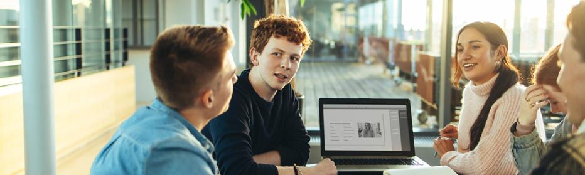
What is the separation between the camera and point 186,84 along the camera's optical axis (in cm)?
125

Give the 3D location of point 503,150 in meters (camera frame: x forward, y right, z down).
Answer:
(2.04, 0.71, 0.21)

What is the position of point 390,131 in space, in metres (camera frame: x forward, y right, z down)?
(2.43, 0.40, 0.18)

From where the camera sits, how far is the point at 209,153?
1.33 meters

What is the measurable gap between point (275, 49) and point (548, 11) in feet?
10.8

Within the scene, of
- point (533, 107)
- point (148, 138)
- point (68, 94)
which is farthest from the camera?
point (68, 94)

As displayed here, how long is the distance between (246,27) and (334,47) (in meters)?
0.89

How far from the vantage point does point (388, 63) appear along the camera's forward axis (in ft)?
17.2

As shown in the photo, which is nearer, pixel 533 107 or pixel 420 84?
pixel 533 107

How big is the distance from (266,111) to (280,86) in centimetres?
11

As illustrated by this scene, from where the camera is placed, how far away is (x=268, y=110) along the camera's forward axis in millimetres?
2180

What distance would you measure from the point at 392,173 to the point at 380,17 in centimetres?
349

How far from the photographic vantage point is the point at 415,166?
89.5 inches

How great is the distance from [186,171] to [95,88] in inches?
226

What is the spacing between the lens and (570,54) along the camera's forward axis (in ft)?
3.51

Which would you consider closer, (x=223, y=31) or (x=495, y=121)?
(x=223, y=31)

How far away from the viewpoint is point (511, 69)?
2.18 m

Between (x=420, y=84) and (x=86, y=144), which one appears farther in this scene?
(x=86, y=144)

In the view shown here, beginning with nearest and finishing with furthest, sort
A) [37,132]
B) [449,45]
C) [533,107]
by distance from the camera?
[533,107]
[37,132]
[449,45]

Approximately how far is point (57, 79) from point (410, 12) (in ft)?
11.1

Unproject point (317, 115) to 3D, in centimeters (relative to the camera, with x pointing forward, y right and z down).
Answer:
(509, 21, 23)

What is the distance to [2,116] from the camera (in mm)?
4441

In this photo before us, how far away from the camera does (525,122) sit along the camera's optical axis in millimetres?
1795
